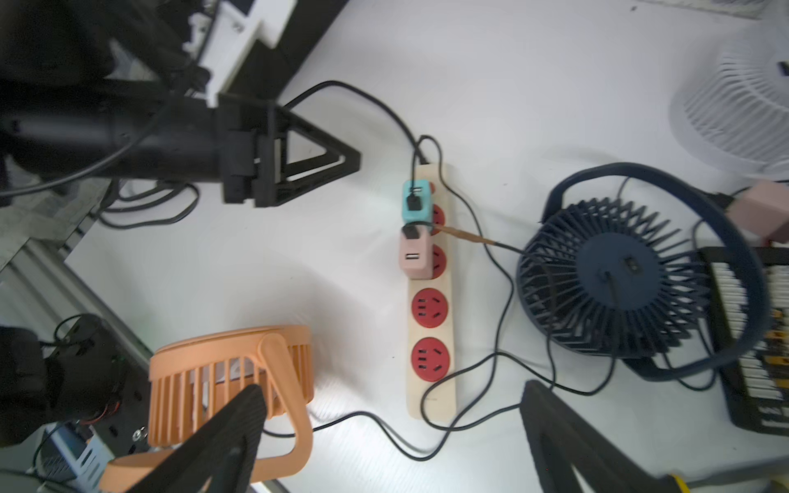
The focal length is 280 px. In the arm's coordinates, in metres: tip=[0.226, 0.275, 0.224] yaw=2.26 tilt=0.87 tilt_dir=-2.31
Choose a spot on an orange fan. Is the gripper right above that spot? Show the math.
Orange fan: at (230, 367)
Going straight down, the gripper lands at: (424, 377)
Offset right in the image ≈ -0.148 m
Offset up in the image ≈ 0.008 m
Image right, in the arm's axes = (cos(yaw), sin(yaw)) = (cos(2.26), sin(2.26)) = (-0.636, 0.772)
Image up, in the arm's axes = (-sin(yaw), cos(yaw)) = (-0.772, -0.636)
Move = offset right × image right + offset up × image up = -0.148 × (-0.636, 0.772) + 0.008 × (-0.772, -0.636) = (0.088, -0.119) m
Target = tip + move = (0.226, 0.275) + (0.088, -0.119) = (0.314, 0.156) m
Distance to move = √(0.088² + (-0.119)²) = 0.148 m
Lined up (within 0.02 m)? 0.148 ≥ 0.02, so no
